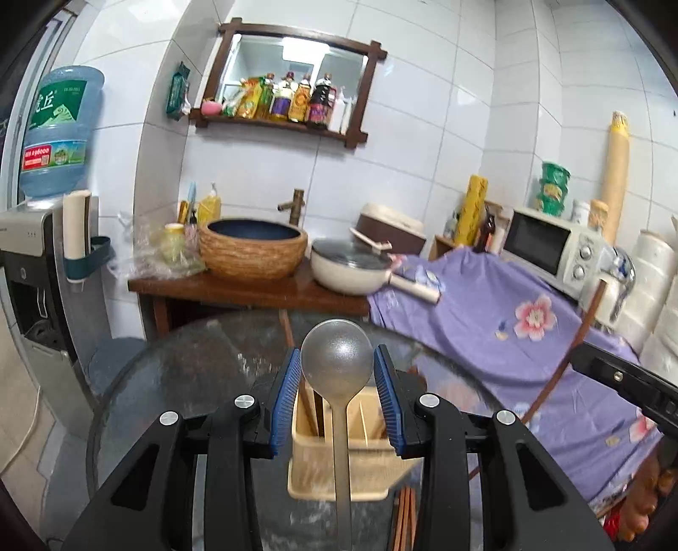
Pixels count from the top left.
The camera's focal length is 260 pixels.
(1) What depth does the camera see the surface at (394, 85) at?
Solution: It's 94.8 cm away.
(2) Is the surface at (166, 359) nearer to the camera than the surface at (259, 224), or the other way round?
Solution: Closer: the surface at (166, 359)
(3) Tell me how far into the scene the surface at (418, 186) sits, measured from the camera.
Solution: Depth: 119.0 cm.
